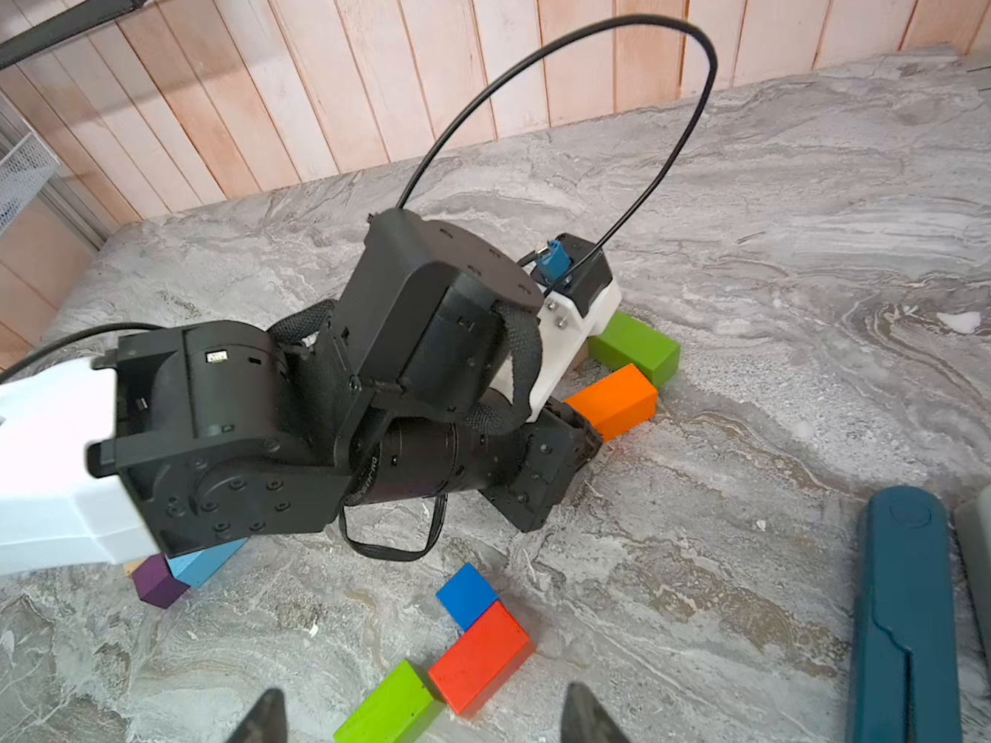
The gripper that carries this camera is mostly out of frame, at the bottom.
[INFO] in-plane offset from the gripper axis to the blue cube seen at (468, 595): right by 2.4 centimetres / down by 13.9 centimetres
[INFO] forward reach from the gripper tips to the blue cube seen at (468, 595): 17.7 centimetres
